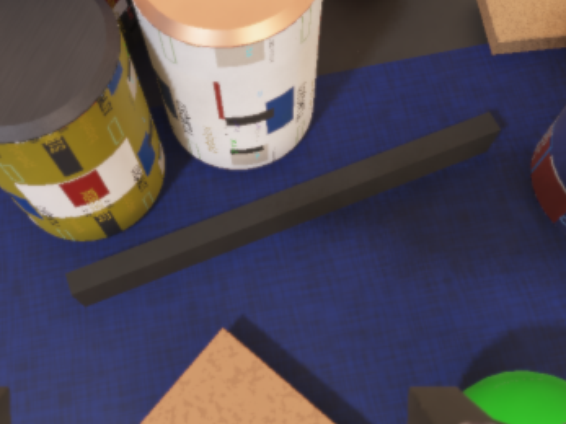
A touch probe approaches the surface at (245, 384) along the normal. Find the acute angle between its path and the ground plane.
90 deg
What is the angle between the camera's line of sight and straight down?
22 deg
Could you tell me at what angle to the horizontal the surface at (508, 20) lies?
0 deg
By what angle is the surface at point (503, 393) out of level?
54 deg
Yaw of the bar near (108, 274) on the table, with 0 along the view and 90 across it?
67 deg
